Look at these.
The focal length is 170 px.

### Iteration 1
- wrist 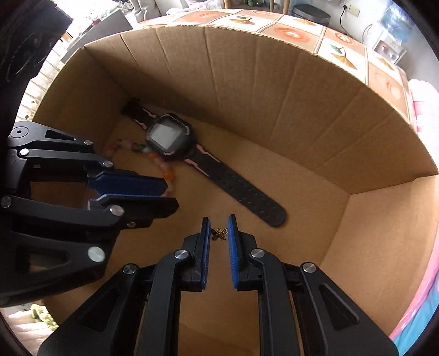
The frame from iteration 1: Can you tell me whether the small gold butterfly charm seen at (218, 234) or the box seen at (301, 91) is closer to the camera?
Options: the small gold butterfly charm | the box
the box

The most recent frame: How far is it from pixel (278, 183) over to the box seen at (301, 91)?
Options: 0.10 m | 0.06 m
0.10 m


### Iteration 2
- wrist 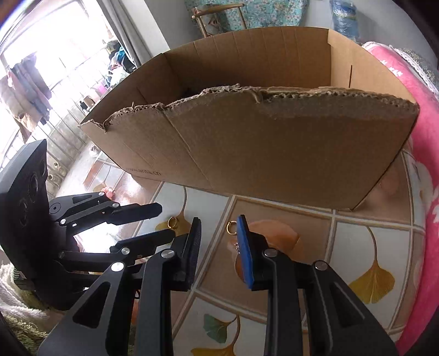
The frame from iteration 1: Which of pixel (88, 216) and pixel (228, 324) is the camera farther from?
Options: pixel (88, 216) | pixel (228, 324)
pixel (228, 324)

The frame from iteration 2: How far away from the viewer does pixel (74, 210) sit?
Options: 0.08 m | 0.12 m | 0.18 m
0.12 m

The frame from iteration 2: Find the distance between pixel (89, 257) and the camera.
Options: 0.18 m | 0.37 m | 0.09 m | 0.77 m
0.09 m

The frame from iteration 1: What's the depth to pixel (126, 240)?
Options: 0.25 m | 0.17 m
0.17 m

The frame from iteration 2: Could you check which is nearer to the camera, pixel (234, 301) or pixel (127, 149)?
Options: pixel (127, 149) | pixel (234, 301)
pixel (234, 301)

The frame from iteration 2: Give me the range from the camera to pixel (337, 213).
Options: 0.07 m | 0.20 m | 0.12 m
0.12 m

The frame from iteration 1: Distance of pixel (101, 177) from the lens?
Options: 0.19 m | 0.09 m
0.09 m

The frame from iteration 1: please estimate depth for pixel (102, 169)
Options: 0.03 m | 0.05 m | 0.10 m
0.10 m

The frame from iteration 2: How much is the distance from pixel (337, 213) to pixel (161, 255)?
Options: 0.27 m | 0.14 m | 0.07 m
0.14 m

